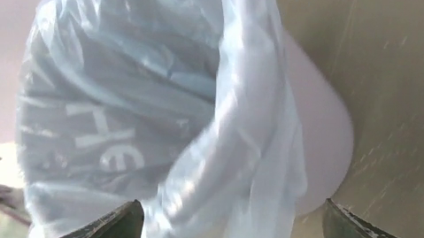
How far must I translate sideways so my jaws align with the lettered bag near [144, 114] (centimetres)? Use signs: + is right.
-9
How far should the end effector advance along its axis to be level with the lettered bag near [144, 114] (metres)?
0.17
